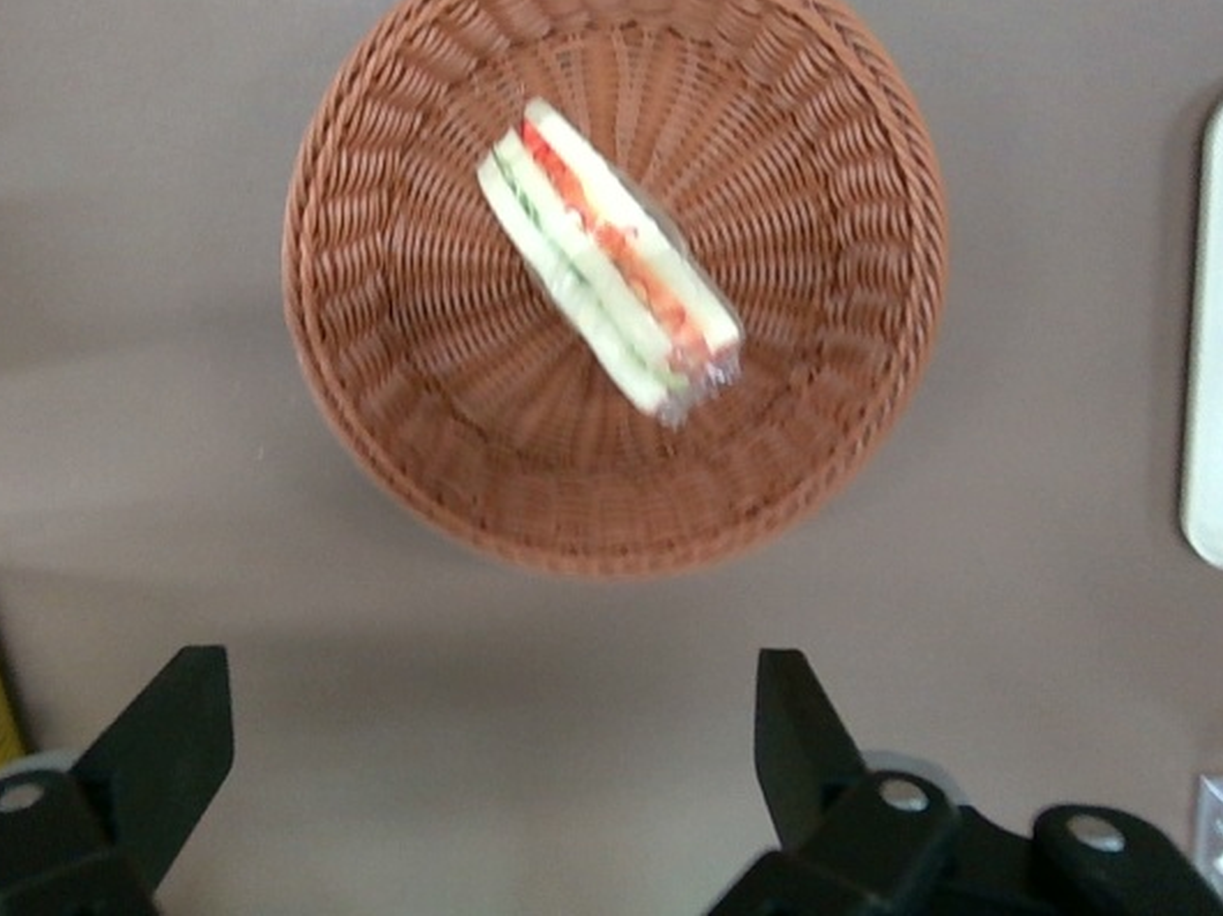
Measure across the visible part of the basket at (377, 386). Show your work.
True size: about 28.8 cm
Edge pixels: (282, 246), (944, 246)
Apparent size = 944 - 282 = 662 px
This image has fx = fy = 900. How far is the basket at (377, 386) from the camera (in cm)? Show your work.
Distance = focal length * true size / apparent size = 900 * 28.8 / 662 = 39.2 cm
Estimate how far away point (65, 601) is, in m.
0.500
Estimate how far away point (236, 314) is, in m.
0.454
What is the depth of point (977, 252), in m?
0.448
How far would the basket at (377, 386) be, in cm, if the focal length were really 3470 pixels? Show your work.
Distance = focal length * true size / apparent size = 3470 * 28.8 / 662 = 151.0 cm
